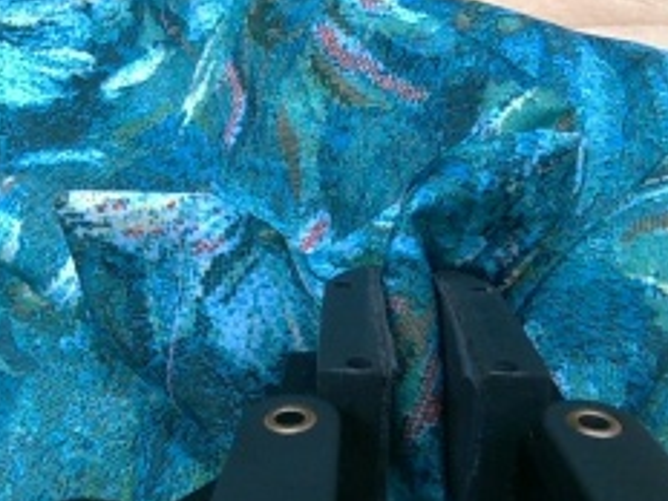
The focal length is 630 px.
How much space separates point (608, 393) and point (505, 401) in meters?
0.021

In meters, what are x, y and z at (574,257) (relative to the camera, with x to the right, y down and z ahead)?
(0.036, 0.001, 0.092)

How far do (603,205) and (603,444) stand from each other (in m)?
0.048

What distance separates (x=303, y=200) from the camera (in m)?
0.111

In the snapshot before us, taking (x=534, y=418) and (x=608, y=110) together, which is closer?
(x=534, y=418)

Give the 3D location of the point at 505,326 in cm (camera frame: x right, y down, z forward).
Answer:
(2.2, 1.0, 7.9)

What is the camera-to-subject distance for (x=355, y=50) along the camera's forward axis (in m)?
0.132

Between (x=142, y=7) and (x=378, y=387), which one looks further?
(x=142, y=7)

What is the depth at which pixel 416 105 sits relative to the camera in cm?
11.9

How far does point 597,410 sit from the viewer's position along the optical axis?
6.7 centimetres

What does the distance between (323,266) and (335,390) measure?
0.031m

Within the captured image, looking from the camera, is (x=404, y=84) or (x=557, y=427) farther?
(x=404, y=84)

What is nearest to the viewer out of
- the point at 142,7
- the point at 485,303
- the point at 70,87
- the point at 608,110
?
the point at 485,303

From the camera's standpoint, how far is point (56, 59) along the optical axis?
0.145 metres

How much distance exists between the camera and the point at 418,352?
86 mm

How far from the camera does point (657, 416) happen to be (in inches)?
3.29

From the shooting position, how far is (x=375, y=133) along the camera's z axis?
118mm

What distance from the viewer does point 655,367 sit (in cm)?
8.3

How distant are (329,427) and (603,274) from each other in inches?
1.88

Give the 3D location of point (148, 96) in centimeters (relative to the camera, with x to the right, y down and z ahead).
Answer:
(-4.0, -3.3, 13.7)

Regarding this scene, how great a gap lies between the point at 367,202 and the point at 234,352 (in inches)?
1.44

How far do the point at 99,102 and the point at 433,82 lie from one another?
2.77 inches

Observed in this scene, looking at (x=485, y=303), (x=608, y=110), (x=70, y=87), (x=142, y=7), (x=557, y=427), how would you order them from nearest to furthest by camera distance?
(x=557, y=427), (x=485, y=303), (x=608, y=110), (x=70, y=87), (x=142, y=7)
